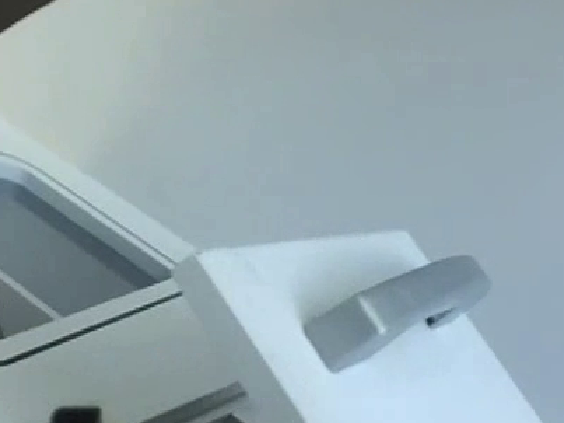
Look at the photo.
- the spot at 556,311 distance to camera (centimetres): 55
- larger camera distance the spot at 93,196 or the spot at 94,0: spot at 94,0
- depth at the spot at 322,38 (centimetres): 60
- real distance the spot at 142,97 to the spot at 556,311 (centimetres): 28
